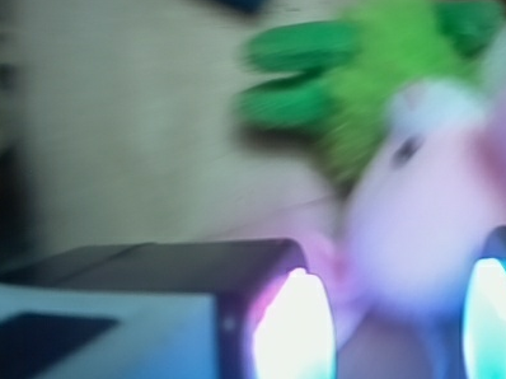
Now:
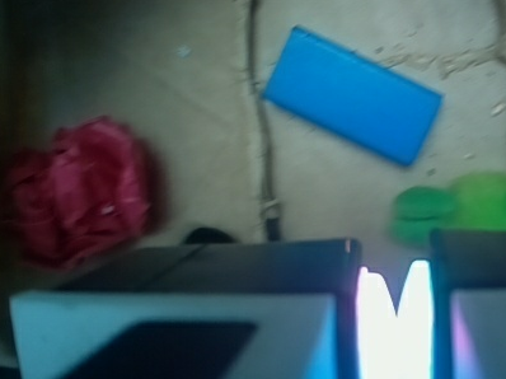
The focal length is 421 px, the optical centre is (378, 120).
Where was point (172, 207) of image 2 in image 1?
out of view
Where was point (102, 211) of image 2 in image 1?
out of view
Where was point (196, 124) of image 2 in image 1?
out of view
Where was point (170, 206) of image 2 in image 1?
out of view
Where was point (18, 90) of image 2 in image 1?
out of view
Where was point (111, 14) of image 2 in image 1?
out of view
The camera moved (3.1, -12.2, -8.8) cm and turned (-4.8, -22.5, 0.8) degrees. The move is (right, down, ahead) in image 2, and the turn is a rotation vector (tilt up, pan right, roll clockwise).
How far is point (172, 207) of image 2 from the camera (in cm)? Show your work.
Same point in image 1: out of view, so can't triangulate
Depth by eye ≈ 17.6 cm
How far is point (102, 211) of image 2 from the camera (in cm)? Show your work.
Same point in image 1: out of view, so can't triangulate
Depth by eye ≈ 14.6 cm
